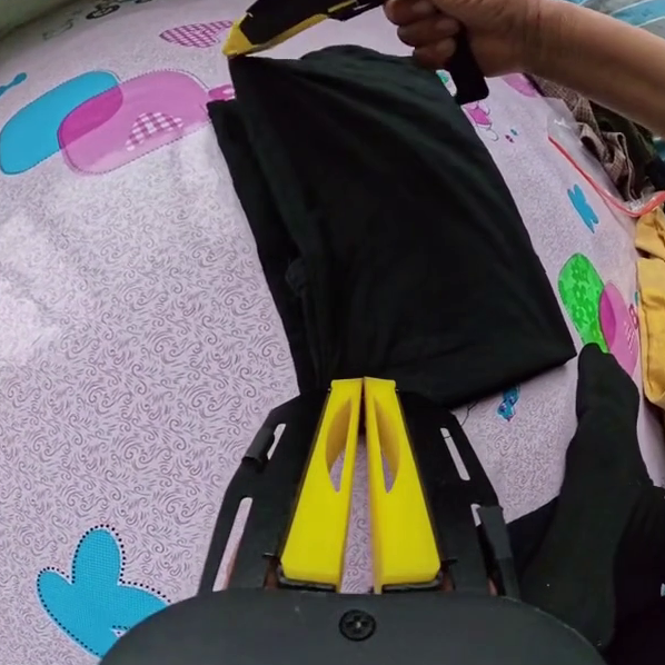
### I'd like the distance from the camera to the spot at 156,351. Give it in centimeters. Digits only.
20.1

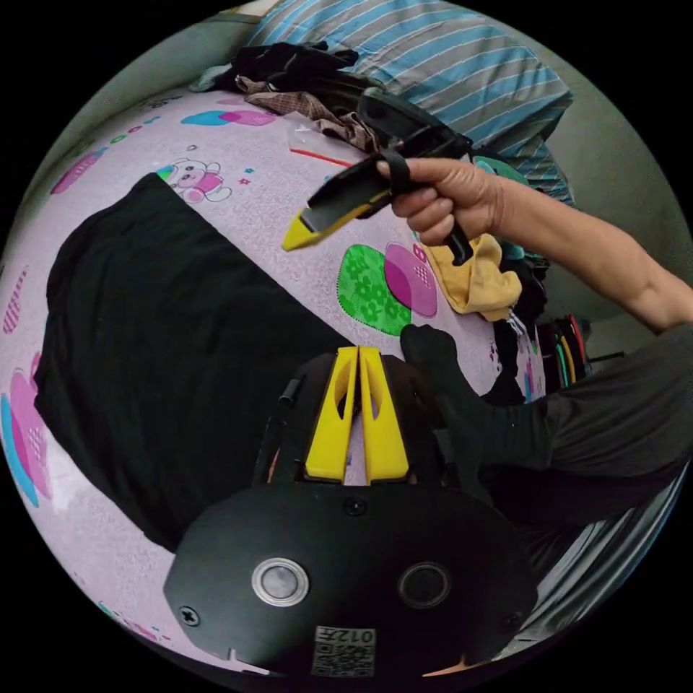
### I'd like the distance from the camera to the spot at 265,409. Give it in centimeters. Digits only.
18.9

